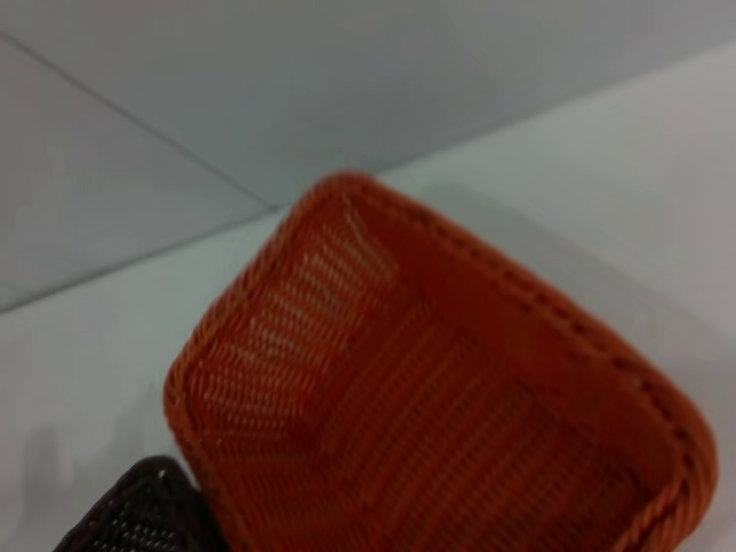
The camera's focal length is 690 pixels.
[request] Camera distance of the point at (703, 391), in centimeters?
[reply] 32.9 centimeters.
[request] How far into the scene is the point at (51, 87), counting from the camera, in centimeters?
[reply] 43.6 centimeters.
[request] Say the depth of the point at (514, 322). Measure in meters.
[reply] 0.334 meters.
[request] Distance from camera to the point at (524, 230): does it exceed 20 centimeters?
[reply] Yes.
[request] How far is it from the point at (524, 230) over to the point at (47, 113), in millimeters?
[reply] 314 millimeters.
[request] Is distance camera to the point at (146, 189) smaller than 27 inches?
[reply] Yes.
